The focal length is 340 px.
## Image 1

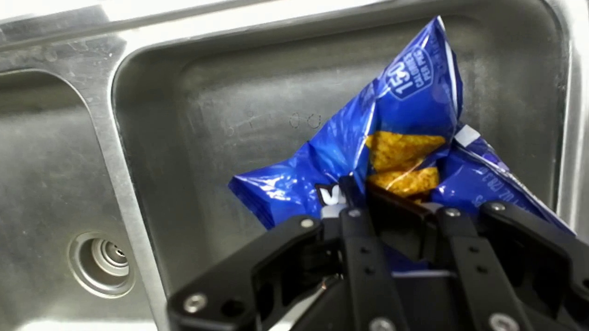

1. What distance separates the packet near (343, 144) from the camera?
about 156 mm
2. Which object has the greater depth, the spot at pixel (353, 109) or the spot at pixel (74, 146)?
the spot at pixel (74, 146)
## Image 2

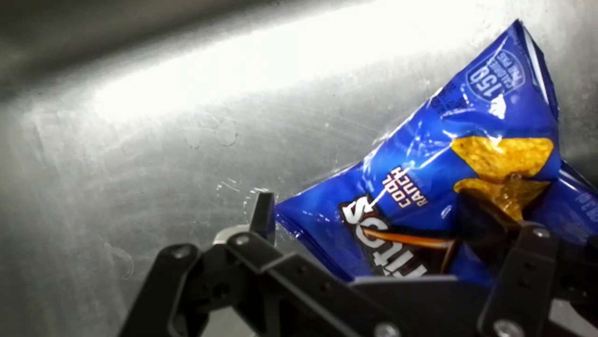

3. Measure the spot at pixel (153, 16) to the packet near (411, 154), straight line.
about 174 mm
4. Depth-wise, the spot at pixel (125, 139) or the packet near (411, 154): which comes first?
the packet near (411, 154)
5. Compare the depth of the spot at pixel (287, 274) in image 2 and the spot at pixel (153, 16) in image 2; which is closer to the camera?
the spot at pixel (287, 274) in image 2
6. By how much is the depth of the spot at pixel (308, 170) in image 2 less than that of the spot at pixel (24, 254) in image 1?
345 mm
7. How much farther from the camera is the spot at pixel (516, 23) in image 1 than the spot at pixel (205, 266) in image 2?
152 mm
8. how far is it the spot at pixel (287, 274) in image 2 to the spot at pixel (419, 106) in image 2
about 136 mm
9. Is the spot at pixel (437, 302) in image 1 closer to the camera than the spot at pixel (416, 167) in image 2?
yes
